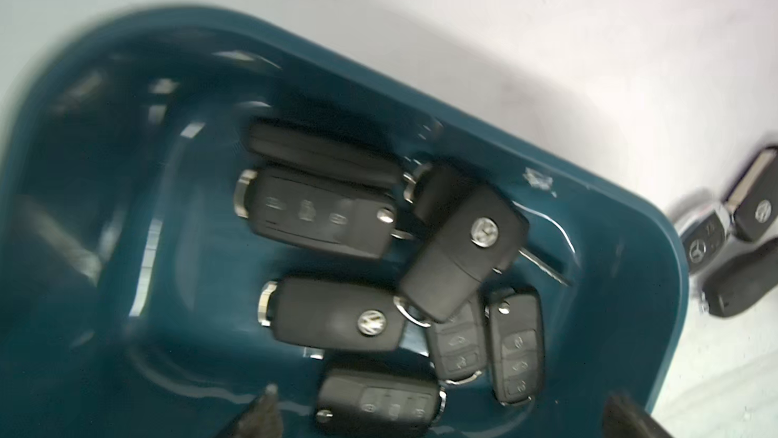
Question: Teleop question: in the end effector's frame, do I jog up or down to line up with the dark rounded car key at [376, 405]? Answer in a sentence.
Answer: For pointing at the dark rounded car key at [376, 405], the required vertical shift in the gripper's own frame is down.

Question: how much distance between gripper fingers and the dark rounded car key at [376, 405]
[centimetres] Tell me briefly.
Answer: Around 9.3 centimeters to the dark rounded car key at [376, 405].

